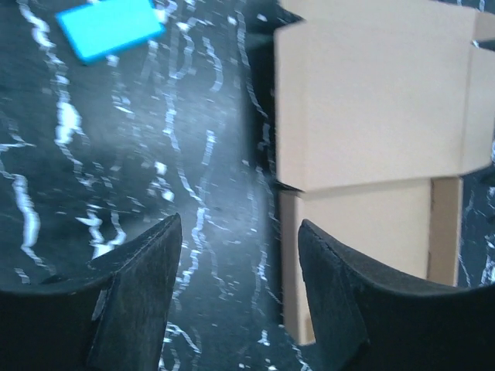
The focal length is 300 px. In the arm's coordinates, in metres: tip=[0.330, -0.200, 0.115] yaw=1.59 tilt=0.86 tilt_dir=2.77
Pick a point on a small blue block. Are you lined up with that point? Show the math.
Small blue block: at (100, 28)
Going straight down, the gripper lands at: (189, 200)
Gap right in the image ≈ -0.060 m
Gap up in the image ≈ 0.115 m
Image right, in the arm's axes = (cos(yaw), sin(yaw)) = (cos(1.59), sin(1.59)) = (-0.019, 1.000)
Image up, in the arm's axes = (-sin(yaw), cos(yaw)) = (-1.000, -0.019)
Move = gap right × image right + gap up × image up = -0.060 × (-0.019, 1.000) + 0.115 × (-1.000, -0.019) = (-0.114, -0.062) m
Target = tip + move = (0.330, -0.200) + (-0.114, -0.062) = (0.216, -0.262) m
Distance to move = √((-0.114)² + (-0.062)²) = 0.130 m
Lined up (within 0.02 m)? 0.130 ≥ 0.02, so no
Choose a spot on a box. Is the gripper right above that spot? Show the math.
Box: at (385, 89)
Going straight down, the gripper lands at: (189, 200)
Gap right in the image ≈ 0.165 m
Gap up in the image ≈ 0.093 m
Image right, in the arm's axes = (cos(yaw), sin(yaw)) = (cos(1.59), sin(1.59)) = (-0.019, 1.000)
Image up, in the arm's axes = (-sin(yaw), cos(yaw)) = (-1.000, -0.019)
Move = gap right × image right + gap up × image up = 0.165 × (-0.019, 1.000) + 0.093 × (-1.000, -0.019) = (-0.096, 0.163) m
Target = tip + move = (0.330, -0.200) + (-0.096, 0.163) = (0.234, -0.037) m
Distance to move = √((-0.096)² + 0.163²) = 0.189 m
Lined up (within 0.02 m)? 0.189 ≥ 0.02, so no
